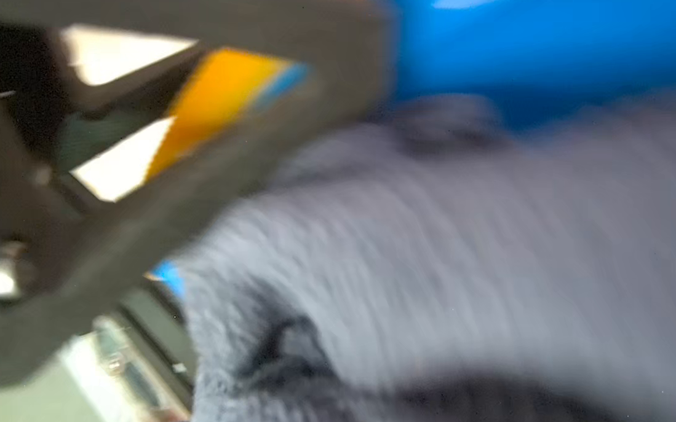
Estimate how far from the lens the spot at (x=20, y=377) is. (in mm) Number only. 60
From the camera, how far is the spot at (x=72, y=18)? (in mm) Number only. 49
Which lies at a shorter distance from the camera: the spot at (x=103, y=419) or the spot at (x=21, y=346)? spot at (x=21, y=346)
